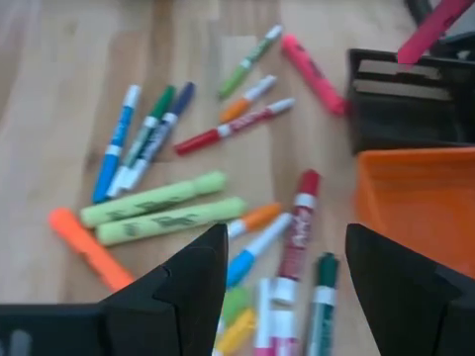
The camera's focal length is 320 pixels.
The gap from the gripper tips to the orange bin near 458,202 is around 269 mm.
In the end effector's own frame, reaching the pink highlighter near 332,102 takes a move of 71 mm right, 12 mm up and 254 mm forward.
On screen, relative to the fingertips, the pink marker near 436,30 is higher.
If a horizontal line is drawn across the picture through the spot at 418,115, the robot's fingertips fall below it.
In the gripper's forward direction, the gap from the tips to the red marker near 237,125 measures 225 mm.
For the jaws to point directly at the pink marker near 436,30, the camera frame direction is up.
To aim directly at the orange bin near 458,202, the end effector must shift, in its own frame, down.
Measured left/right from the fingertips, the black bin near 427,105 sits 185 mm right.
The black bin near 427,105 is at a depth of 365 mm.
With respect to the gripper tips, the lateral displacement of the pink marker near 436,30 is 119 mm right.
